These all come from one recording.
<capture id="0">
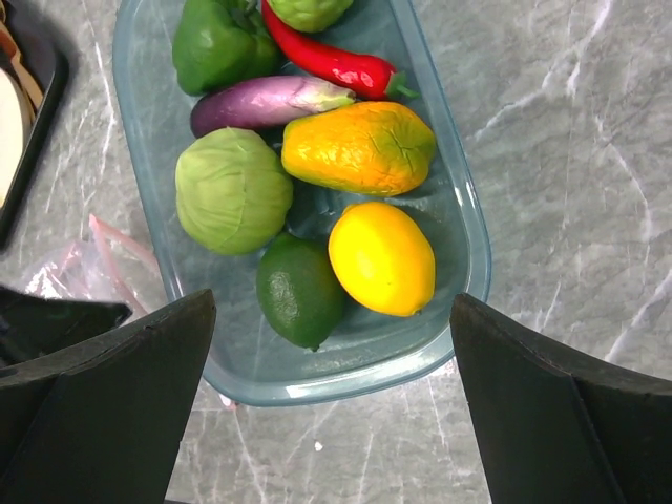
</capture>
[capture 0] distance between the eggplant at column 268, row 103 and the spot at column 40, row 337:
23.5 cm
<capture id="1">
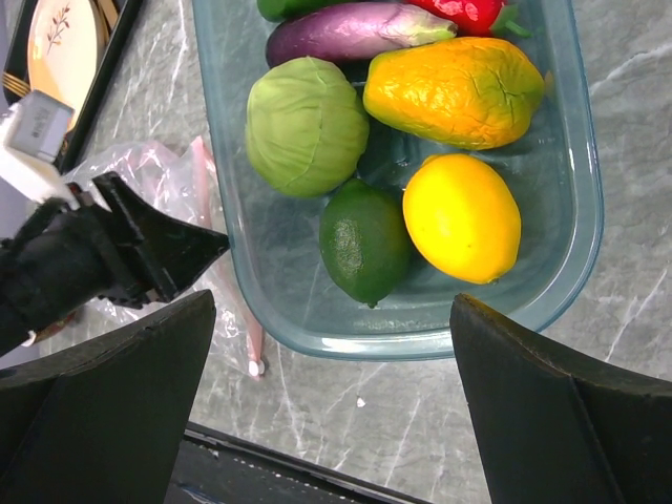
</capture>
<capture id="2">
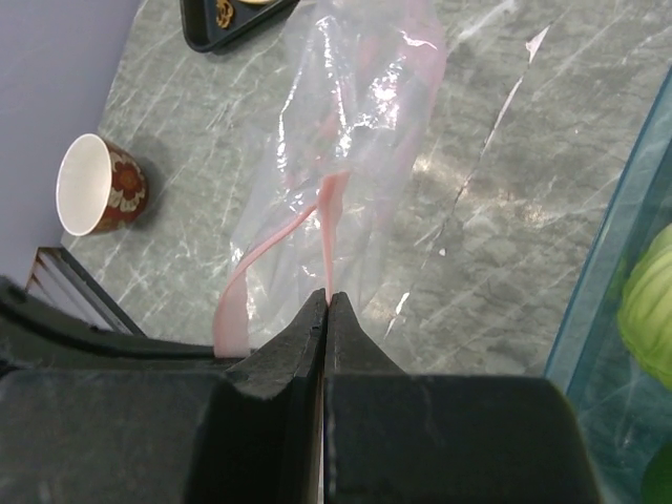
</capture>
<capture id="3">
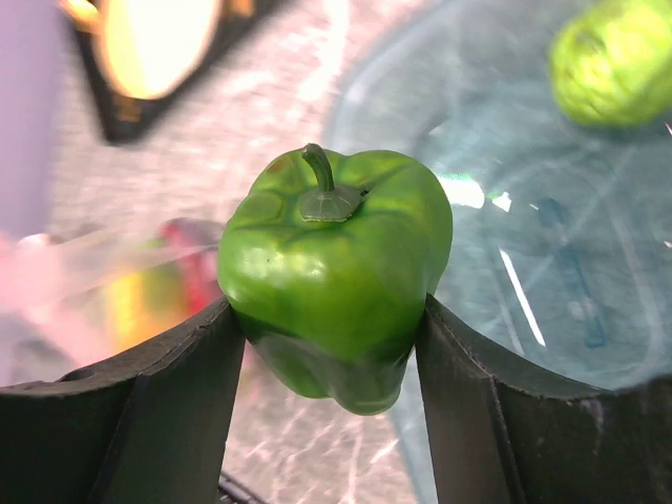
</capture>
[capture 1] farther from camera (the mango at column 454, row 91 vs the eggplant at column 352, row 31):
the eggplant
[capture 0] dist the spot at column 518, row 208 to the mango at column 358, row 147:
12.0 cm
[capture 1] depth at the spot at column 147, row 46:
49.3 cm
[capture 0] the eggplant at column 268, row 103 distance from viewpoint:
31.2 cm
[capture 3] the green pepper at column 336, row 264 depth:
10.8 cm
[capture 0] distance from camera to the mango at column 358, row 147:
26.7 cm
